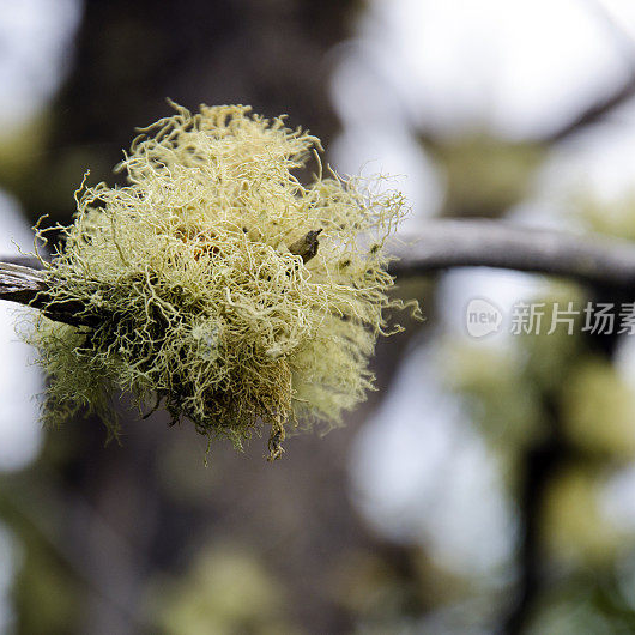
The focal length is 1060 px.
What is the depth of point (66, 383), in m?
0.212
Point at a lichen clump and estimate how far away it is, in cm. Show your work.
Location: (218, 282)
Opposite edges: (35, 336), (398, 221)
Size in pixels = √((398 − 35)² + (336 − 221)²) = 381 px
Physical size ≈ 7.6 cm
Depth = focal length × physical size / size in pixels = 1060 × 7.6 / 381 = 21.1 cm
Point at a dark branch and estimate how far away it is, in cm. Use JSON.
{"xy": [531, 254], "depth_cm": 25.5}
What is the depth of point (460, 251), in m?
0.242
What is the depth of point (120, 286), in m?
0.205
